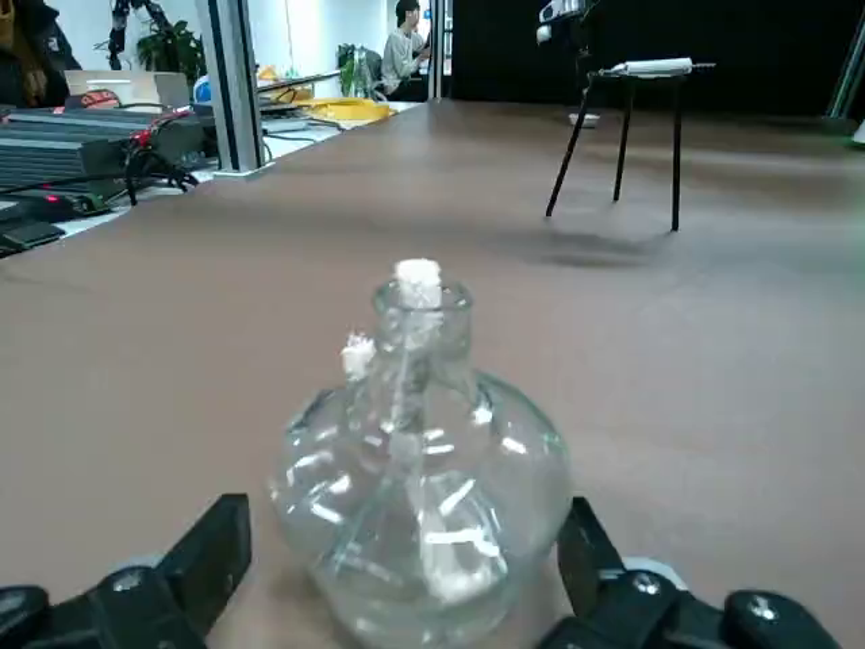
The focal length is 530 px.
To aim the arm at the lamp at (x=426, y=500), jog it 1 cm right and 2 cm up.
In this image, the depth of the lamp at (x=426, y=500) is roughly 12 cm.
